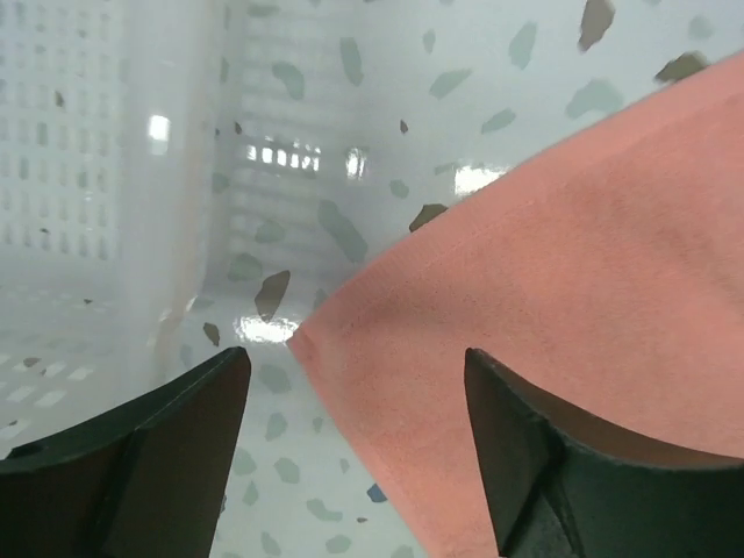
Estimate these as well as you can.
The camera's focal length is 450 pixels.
Should the end effector go left or right so it's aligned with the towel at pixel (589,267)? Tell me briefly.

Hmm, right.

What's the remaining forward stroke to the towel in metres? Round it. Tell me briefly.

The towel: 0.05m.

